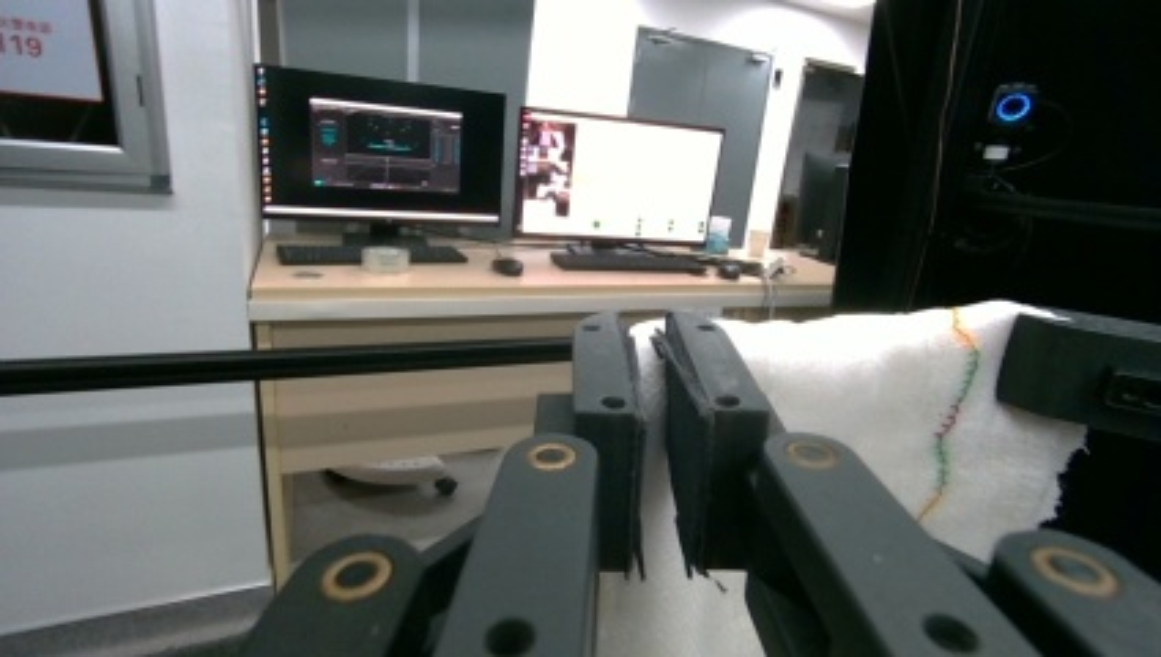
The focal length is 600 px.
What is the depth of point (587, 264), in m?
1.600
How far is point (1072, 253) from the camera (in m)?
1.227
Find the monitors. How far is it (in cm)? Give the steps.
Location: (486, 154)
Opposite edges: (368, 219), (385, 81)
Apparent span = √((385 − 368)² + (219 − 81)²) = 139 px
Real span ≈ 34.7 cm
Distance = focal length × real span / apparent span = 600 × 34.7 / 139 = 149.8 cm
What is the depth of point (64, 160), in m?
0.925
